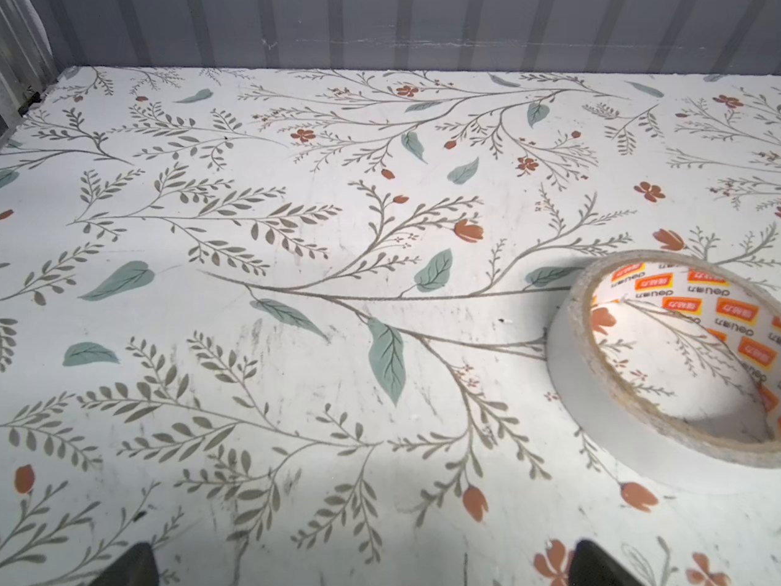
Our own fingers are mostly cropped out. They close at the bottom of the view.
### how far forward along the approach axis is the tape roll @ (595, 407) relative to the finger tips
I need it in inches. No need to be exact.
Only counting the approach direction, the tape roll @ (595, 407) is forward of the fingertip plane by 2 in.

